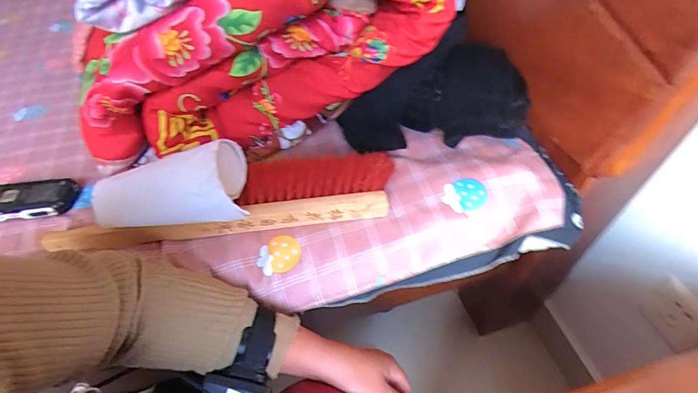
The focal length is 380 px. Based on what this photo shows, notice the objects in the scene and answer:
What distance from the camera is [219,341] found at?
14.75 inches

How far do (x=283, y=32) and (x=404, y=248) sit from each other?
27.8 cm

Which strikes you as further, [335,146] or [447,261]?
[335,146]

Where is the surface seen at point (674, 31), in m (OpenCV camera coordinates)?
(0.305, -0.155, 0.358)

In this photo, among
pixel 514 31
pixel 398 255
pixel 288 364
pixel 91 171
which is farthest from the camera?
pixel 514 31

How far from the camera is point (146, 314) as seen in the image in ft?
1.161

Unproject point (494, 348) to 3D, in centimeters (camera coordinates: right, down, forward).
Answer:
(31.3, 32.7, 82.4)

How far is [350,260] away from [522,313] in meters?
0.586

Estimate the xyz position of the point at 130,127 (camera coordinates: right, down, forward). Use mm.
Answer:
(-256, -81, 447)

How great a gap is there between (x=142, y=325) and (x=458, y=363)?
2.137 ft

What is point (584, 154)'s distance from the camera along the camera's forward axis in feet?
1.449

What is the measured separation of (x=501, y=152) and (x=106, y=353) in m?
0.479

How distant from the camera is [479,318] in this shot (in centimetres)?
84.8

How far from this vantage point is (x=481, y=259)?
17.52 inches

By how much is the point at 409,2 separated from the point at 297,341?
0.385 meters

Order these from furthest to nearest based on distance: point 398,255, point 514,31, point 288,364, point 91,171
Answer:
point 514,31
point 91,171
point 398,255
point 288,364

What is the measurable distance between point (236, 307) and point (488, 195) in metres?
0.311

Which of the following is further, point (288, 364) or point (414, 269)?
point (414, 269)

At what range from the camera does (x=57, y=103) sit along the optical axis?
0.651m

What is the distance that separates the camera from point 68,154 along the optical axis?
0.538 metres

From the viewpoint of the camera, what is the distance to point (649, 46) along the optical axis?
375mm

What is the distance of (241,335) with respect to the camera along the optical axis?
1.266 ft

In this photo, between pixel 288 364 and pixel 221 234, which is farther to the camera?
pixel 221 234
